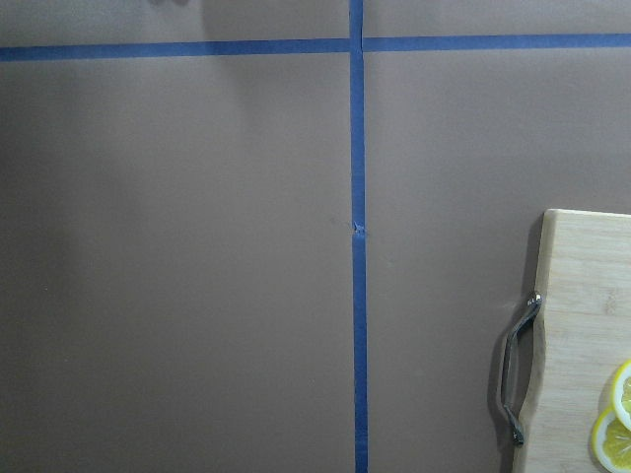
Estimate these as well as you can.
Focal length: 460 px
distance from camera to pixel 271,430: 35.8 centimetres
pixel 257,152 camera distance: 34.2 centimetres
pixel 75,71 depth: 33.8 centimetres
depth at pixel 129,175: 34.4 centimetres
